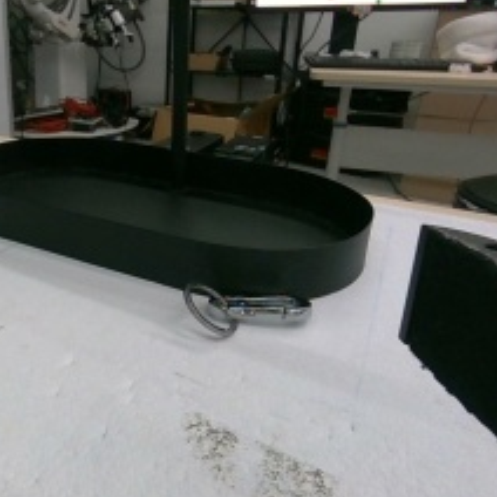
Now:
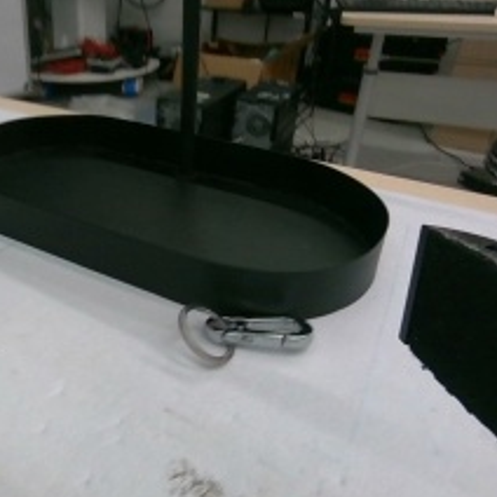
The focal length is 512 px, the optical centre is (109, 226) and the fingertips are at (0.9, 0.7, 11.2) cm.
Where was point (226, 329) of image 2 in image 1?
[229, 305]
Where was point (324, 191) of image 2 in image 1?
[311, 197]
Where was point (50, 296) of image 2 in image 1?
[54, 286]
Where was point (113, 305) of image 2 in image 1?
[117, 292]
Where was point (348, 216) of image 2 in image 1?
[334, 219]
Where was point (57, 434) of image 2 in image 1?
[71, 396]
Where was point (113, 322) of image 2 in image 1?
[118, 305]
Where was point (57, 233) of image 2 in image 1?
[59, 230]
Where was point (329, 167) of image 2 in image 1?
[314, 174]
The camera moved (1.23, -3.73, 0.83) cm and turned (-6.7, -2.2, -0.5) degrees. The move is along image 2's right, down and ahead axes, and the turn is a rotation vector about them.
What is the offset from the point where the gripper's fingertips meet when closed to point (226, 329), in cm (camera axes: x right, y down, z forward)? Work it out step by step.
Match in image 1: (229, 305)
Lens distortion: small
Corrected for the turn = (229, 305) rotated by (6.7, 2.2, 0.5) degrees = (248, 246)
Shift in y = 246 − 329 = -83 px
Pixels from centre = 246 − 226 = 20 px
Depth = (focal length × move down − pixels from centre × move ahead) / shift = (512 × (-3.73) − 20 × 0.83) / (-83) = (-1909.76 − 16.6) / (-83) = -1926.36 / (-83) = 23.2 cm
Right of the camera = (x − centre x) × depth / focal length = (226 − 109) × 23.2 / 512 = 5.3 cm
Down from the camera = (y − centre y) × depth / focal length = (329 − 226) × 23.2 / 512 = 4.7 cm
Offset = (right, down, depth) − fingertips = (5.3, 4.7, 23.2) − (0.9, 0.7, 11.2) = (4.4, 4.0, 12.0) cm
Is that point where the fingertips would close? no
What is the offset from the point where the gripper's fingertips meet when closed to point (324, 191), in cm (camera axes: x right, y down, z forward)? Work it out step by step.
Match in image 1: (311, 197)
Lens distortion: small
Corrected for the turn = (311, 197) rotated by (6.7, 2.2, 0.5) degrees = (338, 137)
Shift in y = 137 − 191 = -54 px
Pixels from centre = 137 − 226 = -89 px
Depth = (focal length × move down − pixels from centre × move ahead) / shift = (512 × (-3.73) − (-89) × 0.83) / (-54) = (-1909.76 − (-73.87)) / (-54) = -1835.89 / (-54) = 34.0 cm
Right of the camera = (x − centre x) × depth / focal length = (324 − 109) × 34.0 / 512 = 14.3 cm
Down from the camera = (y − centre y) × depth / focal length = (191 − 226) × 34.0 / 512 = -2.3 cm
Offset = (right, down, depth) − fingertips = (14.3, -2.3, 34.0) − (0.9, 0.7, 11.2) = (13.4, -3.0, 22.8) cm
Is that point where the fingertips would close? no
